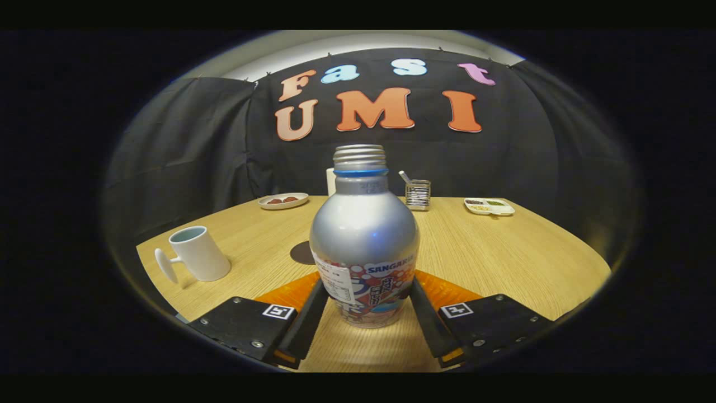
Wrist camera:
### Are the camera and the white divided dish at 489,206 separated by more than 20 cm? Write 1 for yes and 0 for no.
1

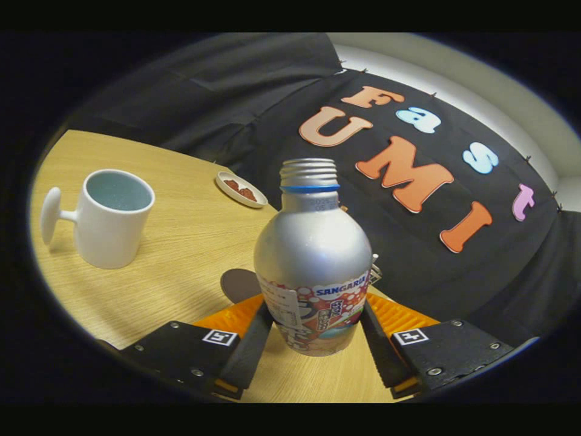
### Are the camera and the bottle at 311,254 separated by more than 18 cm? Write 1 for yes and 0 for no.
0

